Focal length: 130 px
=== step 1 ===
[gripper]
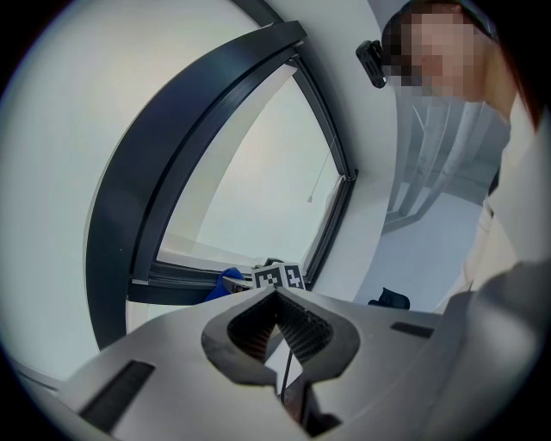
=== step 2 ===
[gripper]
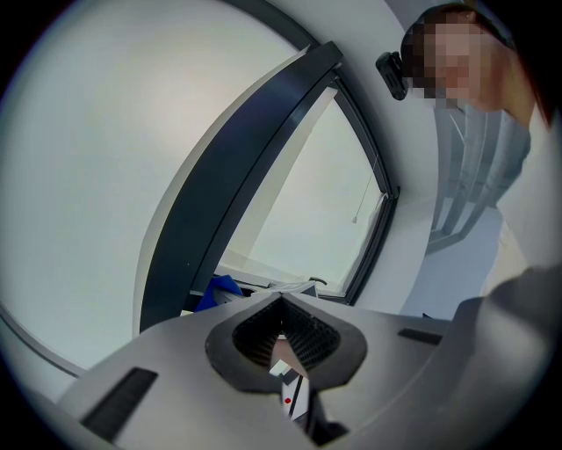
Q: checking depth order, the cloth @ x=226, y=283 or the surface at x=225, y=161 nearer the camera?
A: Checking the cloth @ x=226, y=283 against the surface at x=225, y=161, the one with less depth is the surface at x=225, y=161.
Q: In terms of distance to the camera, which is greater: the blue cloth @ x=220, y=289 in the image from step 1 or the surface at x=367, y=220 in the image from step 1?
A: Between the blue cloth @ x=220, y=289 in the image from step 1 and the surface at x=367, y=220 in the image from step 1, the one lying at greater depth is the surface at x=367, y=220 in the image from step 1.
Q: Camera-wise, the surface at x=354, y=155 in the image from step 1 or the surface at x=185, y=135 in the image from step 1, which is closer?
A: In the comparison between the surface at x=354, y=155 in the image from step 1 and the surface at x=185, y=135 in the image from step 1, the closer to the camera is the surface at x=185, y=135 in the image from step 1.
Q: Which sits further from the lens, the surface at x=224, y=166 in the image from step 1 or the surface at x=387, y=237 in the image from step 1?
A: In terms of distance to the camera, between the surface at x=387, y=237 in the image from step 1 and the surface at x=224, y=166 in the image from step 1 the larger belongs to the surface at x=387, y=237 in the image from step 1.
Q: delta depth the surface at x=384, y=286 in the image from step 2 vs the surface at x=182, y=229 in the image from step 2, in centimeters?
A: Depth-wise, the surface at x=384, y=286 in the image from step 2 exceeds the surface at x=182, y=229 in the image from step 2 by 45 cm.
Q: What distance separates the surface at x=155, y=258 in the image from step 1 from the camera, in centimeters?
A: The surface at x=155, y=258 in the image from step 1 sits 20 cm from the camera.
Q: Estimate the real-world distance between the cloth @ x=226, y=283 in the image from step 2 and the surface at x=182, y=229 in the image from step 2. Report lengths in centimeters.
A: Between the cloth @ x=226, y=283 in the image from step 2 and the surface at x=182, y=229 in the image from step 2, the distance is 13 cm.
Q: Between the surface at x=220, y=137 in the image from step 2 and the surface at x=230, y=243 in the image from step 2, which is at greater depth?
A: Seen from the camera, of the surface at x=220, y=137 in the image from step 2 and the surface at x=230, y=243 in the image from step 2 the further one is the surface at x=230, y=243 in the image from step 2.
